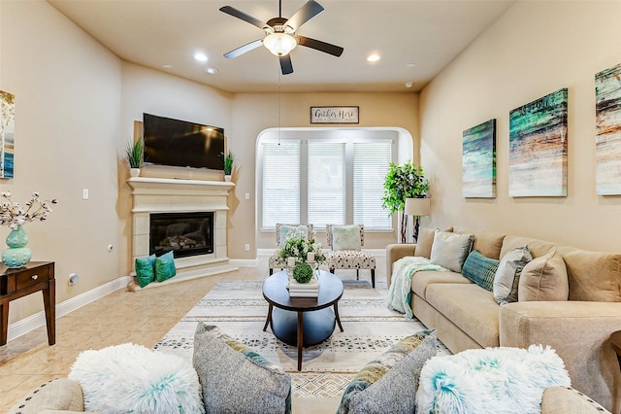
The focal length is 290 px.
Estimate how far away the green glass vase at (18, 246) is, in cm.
235.9
